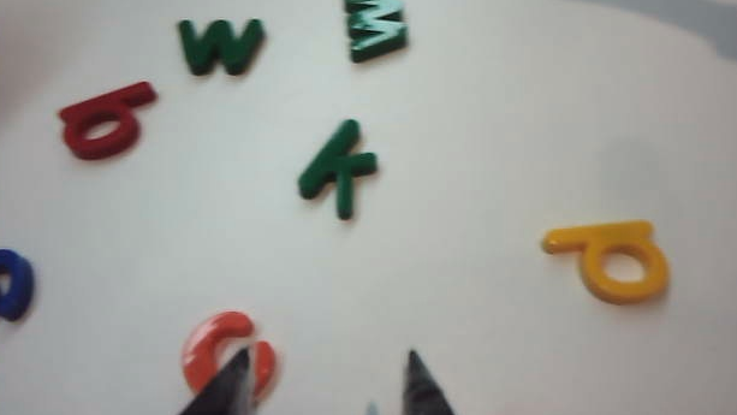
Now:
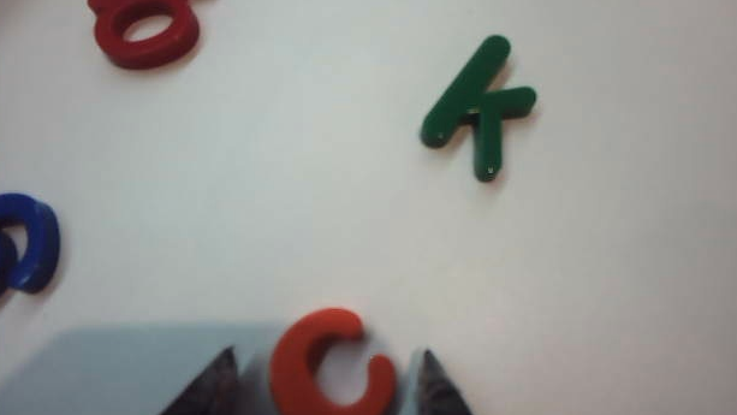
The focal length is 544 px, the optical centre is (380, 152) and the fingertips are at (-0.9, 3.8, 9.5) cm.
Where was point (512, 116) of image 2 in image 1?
[361, 173]
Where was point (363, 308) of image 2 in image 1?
[251, 310]
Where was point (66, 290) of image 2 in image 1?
[39, 316]
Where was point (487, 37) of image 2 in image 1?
[343, 121]
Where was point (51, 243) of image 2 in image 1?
[26, 285]
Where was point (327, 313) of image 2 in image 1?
[225, 315]
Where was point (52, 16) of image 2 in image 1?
[32, 126]
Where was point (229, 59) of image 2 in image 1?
[160, 148]
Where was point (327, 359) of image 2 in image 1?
[223, 345]
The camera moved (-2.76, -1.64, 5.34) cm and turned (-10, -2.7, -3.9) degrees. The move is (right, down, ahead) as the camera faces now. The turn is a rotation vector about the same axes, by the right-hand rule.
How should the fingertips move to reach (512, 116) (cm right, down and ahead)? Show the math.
Match in image 1: (361, 173)
Lens distortion: small
Corrected for the turn = (361, 173) rotated by (10, 2.7, 3.9) degrees = (388, 77)
Shift in x = 388 − 512 = -124 px
Pixels from centre = 388 − 380 = 8 px
Depth = (focal length × move right − pixels from centre × move ahead) ÷ shift = (544 × (-2.76) − 8 × 5.34) ÷ (-124) = (-1501.44 − 42.72) ÷ (-124) = -1544.16 ÷ (-124) = 12.5 cm
Right of the camera = (x − centre x) × depth ÷ focal length = (512 − 380) × 12.5 ÷ 544 = 3.0 cm
Down from the camera = (y − centre y) × depth ÷ focal length = (116 − 152) × 12.5 ÷ 544 = -0.8 cm
From the fingertips = (right, down, depth) − fingertips = (3.0, -0.8, 12.5) − (-0.9, 3.8, 9.5) = (3.9, -4.6, 3.0) cm
Would the fingertips close on that exact spot? no
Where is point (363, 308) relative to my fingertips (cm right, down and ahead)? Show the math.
Match in image 1: (251, 310)
Lens distortion: small
Corrected for the turn = (251, 310) rotated by (10, 2.7, 3.9) degrees = (275, 202)
Shift in y = 202 − 308 = -106 px
Pixels from centre = 202 − 152 = 50 px
Depth = (focal length × move down − pixels from centre × move ahead) ÷ shift = (544 × (-1.64) − 50 × 5.34) ÷ (-106) = (-892.16 − 267) ÷ (-106) = -1159.16 ÷ (-106) = 10.9 cm
Right of the camera = (x − centre x) × depth ÷ focal length = (363 − 380) × 10.9 ÷ 544 = -0.3 cm
Down from the camera = (y − centre y) × depth ÷ focal length = (308 − 152) × 10.9 ÷ 544 = 3.1 cm
From the fingertips = (right, down, depth) − fingertips = (-0.3, 3.1, 10.9) − (-0.9, 3.8, 9.5) = (0.6, -0.7, 1.4) cm
Would the fingertips close on that exact spot? no
